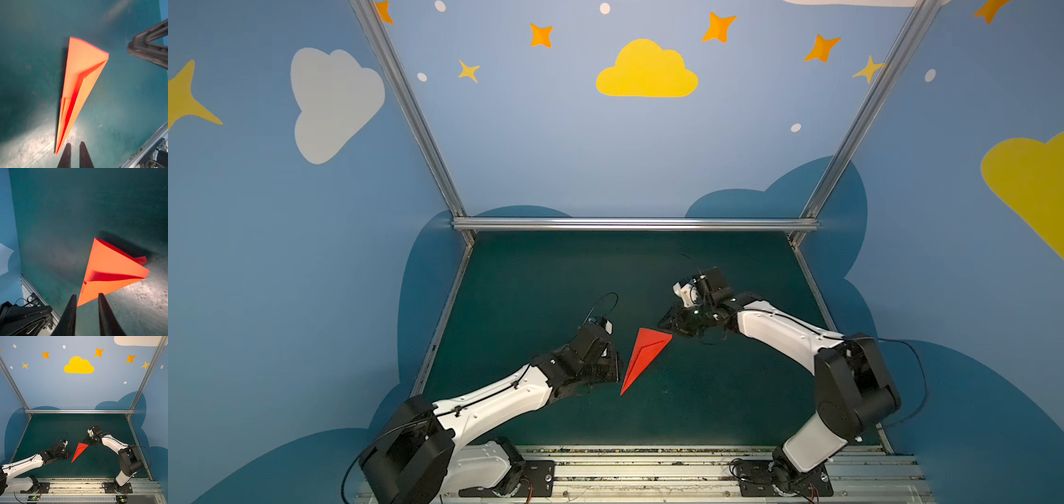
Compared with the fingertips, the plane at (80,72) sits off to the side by 0.5 in right.
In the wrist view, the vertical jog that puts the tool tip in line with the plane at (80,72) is 1.2 in up.
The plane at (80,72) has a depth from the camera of 6.9 in.
